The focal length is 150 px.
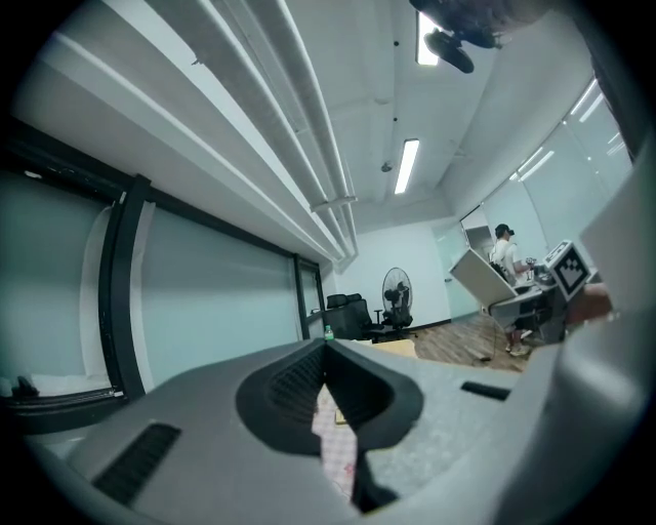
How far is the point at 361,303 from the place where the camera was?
120.53 inches

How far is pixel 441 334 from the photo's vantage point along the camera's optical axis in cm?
239.4

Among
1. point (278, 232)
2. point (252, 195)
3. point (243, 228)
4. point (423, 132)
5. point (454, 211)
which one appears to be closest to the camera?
point (252, 195)

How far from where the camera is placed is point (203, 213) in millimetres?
742

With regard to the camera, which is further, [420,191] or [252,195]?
[420,191]

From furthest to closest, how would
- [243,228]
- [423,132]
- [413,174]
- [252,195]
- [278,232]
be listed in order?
[413,174], [423,132], [278,232], [243,228], [252,195]

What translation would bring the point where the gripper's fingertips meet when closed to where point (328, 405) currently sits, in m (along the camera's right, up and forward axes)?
(-0.001, -0.544, 0.398)

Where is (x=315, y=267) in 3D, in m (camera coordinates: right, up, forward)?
(-0.194, -0.081, 2.579)

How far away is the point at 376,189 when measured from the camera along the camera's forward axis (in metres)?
3.167

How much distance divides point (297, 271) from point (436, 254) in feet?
10.313

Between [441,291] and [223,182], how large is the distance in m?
3.972

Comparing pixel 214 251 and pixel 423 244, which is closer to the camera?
pixel 214 251

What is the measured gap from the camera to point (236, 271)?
3.403ft

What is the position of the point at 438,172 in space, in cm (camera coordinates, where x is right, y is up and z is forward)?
(249.9, 201.3, 274.3)

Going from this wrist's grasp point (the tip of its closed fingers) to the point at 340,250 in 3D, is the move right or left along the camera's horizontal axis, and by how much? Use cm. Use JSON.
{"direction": "right", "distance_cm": 27.3}

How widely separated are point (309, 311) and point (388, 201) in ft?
10.678

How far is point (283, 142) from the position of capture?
0.650 meters

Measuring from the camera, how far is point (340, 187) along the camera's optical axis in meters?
1.101

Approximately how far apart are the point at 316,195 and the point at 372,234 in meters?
2.711

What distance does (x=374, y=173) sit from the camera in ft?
8.797

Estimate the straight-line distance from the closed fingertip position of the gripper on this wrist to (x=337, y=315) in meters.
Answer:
1.866

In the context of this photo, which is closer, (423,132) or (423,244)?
(423,132)

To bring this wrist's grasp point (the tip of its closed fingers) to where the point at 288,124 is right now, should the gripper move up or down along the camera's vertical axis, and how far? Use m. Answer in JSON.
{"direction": "up", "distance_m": 0.724}

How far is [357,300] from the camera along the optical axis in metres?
3.094

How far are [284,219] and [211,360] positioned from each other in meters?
1.092

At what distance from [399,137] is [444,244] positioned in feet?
8.219

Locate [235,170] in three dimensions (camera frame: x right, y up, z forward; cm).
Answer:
(-50.2, 50.3, 70.4)
